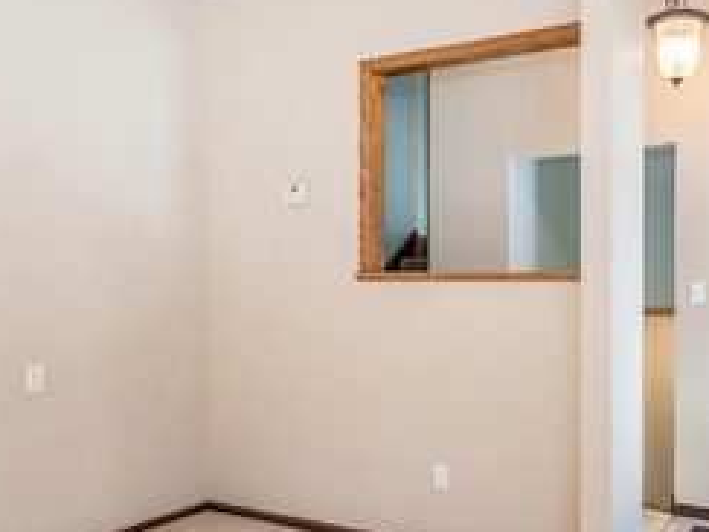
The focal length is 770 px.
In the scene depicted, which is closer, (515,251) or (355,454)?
(355,454)

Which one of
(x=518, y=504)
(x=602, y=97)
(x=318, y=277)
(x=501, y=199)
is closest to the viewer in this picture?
(x=602, y=97)

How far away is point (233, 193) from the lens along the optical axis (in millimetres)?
4282

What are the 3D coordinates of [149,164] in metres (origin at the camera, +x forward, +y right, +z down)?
(4.08, -0.98, -0.51)

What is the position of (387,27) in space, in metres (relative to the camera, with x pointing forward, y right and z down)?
(3.67, 0.19, -1.13)

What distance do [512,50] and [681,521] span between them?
2614 millimetres

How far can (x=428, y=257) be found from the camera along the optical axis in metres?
5.48

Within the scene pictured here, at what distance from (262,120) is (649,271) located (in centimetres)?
311

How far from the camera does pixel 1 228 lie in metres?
3.47

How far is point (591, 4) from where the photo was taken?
2.74m

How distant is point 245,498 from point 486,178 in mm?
2395

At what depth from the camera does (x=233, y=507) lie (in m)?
4.25

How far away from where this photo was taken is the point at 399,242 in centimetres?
614

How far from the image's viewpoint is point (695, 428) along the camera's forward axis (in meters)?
3.89

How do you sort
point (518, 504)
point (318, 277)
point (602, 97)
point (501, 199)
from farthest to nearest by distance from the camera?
point (501, 199) > point (318, 277) > point (518, 504) > point (602, 97)

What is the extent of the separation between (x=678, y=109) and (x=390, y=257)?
258 cm

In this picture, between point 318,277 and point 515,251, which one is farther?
point 515,251

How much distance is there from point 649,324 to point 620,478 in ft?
8.14

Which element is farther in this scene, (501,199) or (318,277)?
(501,199)

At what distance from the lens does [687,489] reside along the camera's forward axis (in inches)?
155

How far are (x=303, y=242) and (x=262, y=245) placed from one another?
0.28 m

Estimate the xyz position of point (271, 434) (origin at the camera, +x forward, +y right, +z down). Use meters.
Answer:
(4.11, -0.40, 0.88)

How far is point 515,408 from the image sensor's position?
324cm
